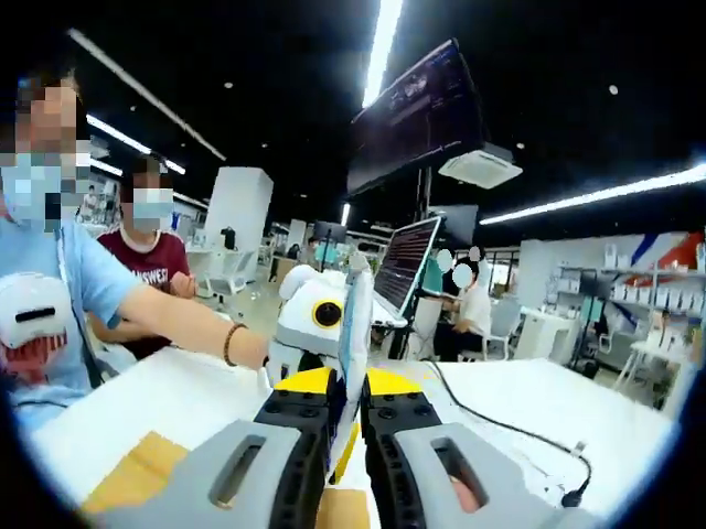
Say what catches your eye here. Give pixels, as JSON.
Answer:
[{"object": "small board", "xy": [138, 479]}]

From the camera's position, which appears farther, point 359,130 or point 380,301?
point 359,130

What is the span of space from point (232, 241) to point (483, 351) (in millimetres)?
4065

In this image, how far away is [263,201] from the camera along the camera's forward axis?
4434 millimetres

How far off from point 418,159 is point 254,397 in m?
0.59

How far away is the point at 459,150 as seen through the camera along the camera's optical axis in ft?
1.31

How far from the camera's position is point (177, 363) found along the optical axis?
286 millimetres

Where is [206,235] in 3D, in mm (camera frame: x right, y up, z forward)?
(-2700, 547, 3776)

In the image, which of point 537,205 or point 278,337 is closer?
point 278,337

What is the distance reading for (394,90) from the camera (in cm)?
56.9

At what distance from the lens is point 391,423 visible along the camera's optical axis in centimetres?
6.0

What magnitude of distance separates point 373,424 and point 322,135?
3.56 meters

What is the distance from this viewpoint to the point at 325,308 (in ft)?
0.64

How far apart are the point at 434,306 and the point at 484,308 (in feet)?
1.53

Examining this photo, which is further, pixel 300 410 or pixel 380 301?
pixel 380 301

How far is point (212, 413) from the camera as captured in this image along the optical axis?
0.21 metres

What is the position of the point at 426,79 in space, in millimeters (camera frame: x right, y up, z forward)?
(199, 482, 441)

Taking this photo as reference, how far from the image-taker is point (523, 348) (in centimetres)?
227.4
